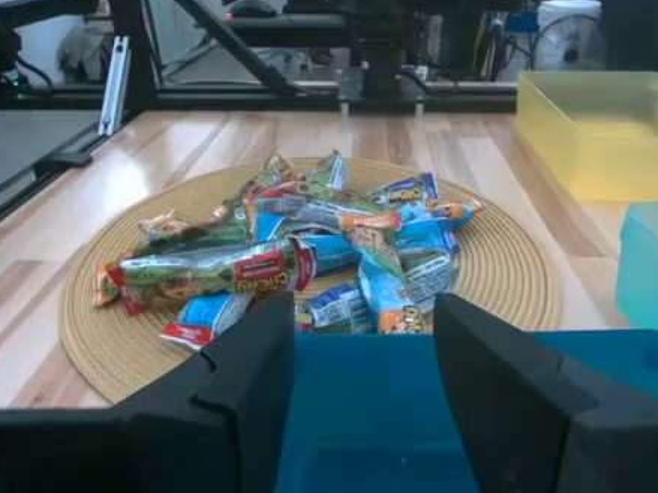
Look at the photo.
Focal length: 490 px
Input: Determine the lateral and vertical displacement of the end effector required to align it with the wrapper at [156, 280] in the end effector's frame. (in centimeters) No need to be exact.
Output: 12 centimeters to the left, then 9 centimeters down
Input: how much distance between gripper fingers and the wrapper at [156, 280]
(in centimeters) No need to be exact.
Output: 23 centimeters
